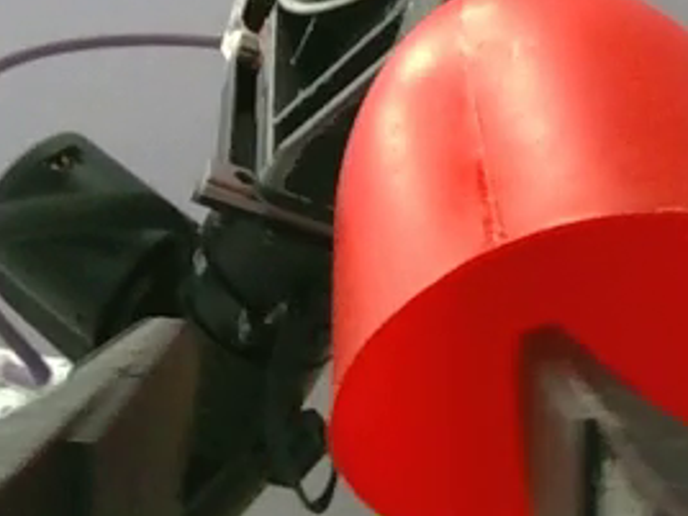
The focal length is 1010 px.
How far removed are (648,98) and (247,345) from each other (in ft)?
0.655

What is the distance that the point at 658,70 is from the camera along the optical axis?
0.149 m

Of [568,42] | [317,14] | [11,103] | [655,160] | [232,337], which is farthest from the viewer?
[11,103]

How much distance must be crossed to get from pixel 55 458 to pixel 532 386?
0.210 feet

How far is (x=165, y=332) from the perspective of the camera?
0.140m

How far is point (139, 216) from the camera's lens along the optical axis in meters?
0.349

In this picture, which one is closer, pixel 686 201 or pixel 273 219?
pixel 686 201

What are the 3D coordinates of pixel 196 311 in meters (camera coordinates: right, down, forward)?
(-0.048, 0.017, 0.335)

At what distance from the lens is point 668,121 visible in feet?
0.451

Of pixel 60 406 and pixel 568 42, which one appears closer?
pixel 60 406

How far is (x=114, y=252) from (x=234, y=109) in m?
0.073

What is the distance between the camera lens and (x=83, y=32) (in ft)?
2.802

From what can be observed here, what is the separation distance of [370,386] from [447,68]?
0.190 feet

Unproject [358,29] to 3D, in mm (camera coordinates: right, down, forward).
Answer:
(4, -62, 273)

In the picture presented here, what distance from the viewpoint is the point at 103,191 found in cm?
35.0

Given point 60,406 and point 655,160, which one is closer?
point 60,406

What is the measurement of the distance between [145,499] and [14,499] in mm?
43

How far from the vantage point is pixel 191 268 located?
13.47 inches

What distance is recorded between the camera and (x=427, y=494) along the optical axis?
156 millimetres

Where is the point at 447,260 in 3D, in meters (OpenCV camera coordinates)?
(0.013, 0.000, 0.128)

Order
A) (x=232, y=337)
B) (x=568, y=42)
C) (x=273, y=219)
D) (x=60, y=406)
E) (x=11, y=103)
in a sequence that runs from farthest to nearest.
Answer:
1. (x=11, y=103)
2. (x=232, y=337)
3. (x=273, y=219)
4. (x=568, y=42)
5. (x=60, y=406)

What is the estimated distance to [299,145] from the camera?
25.3 centimetres

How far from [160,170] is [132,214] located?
552 millimetres
